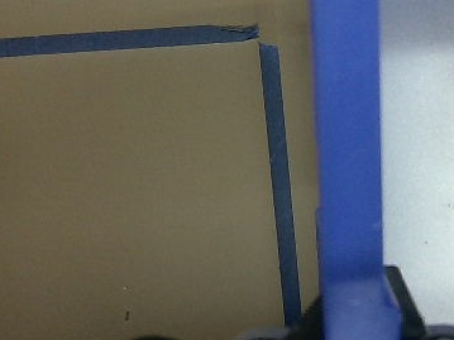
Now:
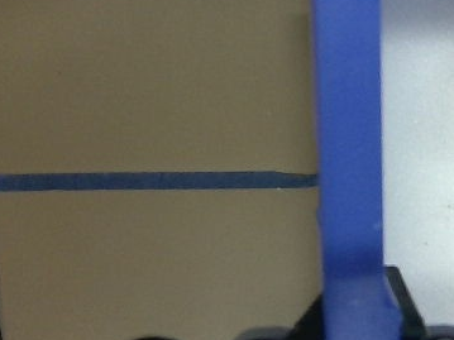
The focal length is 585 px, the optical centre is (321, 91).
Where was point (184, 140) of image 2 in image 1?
out of view
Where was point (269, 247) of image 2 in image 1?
[209, 105]
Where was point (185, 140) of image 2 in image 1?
out of view
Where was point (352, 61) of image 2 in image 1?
moved
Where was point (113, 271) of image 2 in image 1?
[50, 140]
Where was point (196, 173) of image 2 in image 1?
[128, 31]
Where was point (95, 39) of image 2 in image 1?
out of view
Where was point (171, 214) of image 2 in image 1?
[105, 75]
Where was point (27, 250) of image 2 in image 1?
out of view
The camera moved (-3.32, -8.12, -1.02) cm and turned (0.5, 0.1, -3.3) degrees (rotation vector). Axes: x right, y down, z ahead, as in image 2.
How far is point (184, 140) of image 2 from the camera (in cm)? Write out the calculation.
Match in image 1: out of view, so can't triangulate
Depth ≈ 32.1 cm
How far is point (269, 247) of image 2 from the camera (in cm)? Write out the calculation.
Match in image 1: (209, 105)
Lens distortion: small
Without the rotation = (209, 105) rotated by (-0.5, -0.1, 3.3) degrees = (207, 104)
Parallax in y = 104 - 247 = -143 px
Pixels from centre = 104 - 91 = 13 px
Depth = (focal length · move down - pixels from centre · move ahead) / parallax = (585 · (-8.12) - 13 · (-1.02)) / (-143) = (-4750.2 - (-13.26)) / (-143) = -4736.94 / (-143) = 33.1 cm
